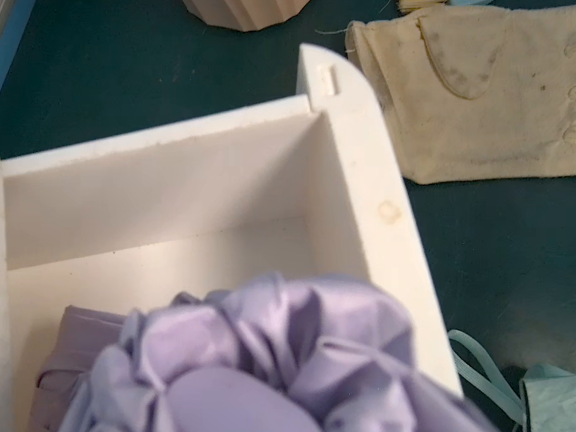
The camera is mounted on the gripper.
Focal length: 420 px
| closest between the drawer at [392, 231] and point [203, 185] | drawer at [392, 231] |
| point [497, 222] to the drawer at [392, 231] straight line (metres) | 0.26 |
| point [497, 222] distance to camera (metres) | 0.35 |
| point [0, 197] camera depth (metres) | 0.10 |
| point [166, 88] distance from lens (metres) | 0.39 |
